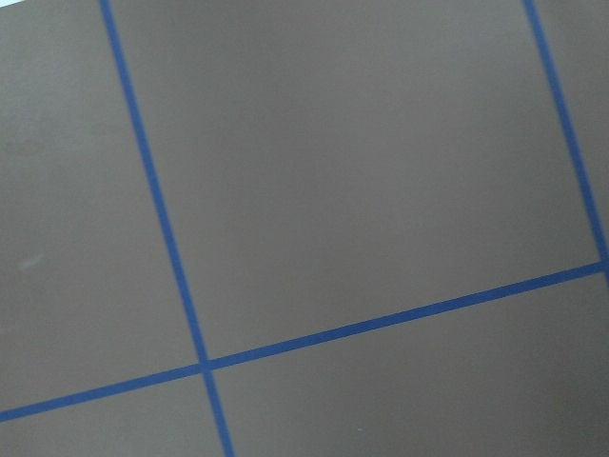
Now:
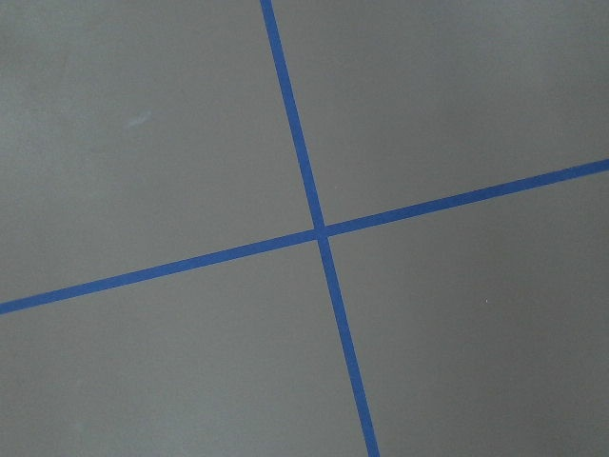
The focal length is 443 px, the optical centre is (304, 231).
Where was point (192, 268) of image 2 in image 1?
[86, 401]
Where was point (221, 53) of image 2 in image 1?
[106, 199]
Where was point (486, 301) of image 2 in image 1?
[359, 428]
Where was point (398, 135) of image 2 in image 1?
[273, 275]
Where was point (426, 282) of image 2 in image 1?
[303, 412]
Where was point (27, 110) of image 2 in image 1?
out of view
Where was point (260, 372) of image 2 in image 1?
out of view
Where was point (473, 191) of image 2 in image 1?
[344, 326]
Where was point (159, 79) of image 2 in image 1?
[49, 224]
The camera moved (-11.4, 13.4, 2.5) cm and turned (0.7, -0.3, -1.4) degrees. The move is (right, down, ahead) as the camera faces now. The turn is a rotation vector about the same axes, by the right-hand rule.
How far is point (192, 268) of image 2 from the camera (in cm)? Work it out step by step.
In image 1: (86, 401)
Lens distortion: small
Corrected for the turn = (86, 401) rotated by (-0.7, 0.3, 1.4) degrees = (84, 401)
Disparity in y = 401 - 268 = 133 px
Pixels from centre = 401 - 231 = 170 px
Depth = (focal length * move down - pixels from centre * move ahead) / disparity = (443 * 13.4 - 170 * 2.5) / 133 = (5936.2 - 425) / 133 = 5511.2 / 133 = 41.4 cm
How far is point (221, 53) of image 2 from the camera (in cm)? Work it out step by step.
In image 1: (106, 199)
Lens distortion: small
Corrected for the turn = (106, 199) rotated by (-0.7, 0.3, 1.4) degrees = (110, 200)
Disparity in y = 200 - 53 = 147 px
Pixels from centre = 200 - 231 = -31 px
Depth = (focal length * move down - pixels from centre * move ahead) / disparity = (443 * 13.4 - (-31) * 2.5) / 147 = (5936.2 - (-77.5)) / 147 = 6013.7 / 147 = 40.9 cm
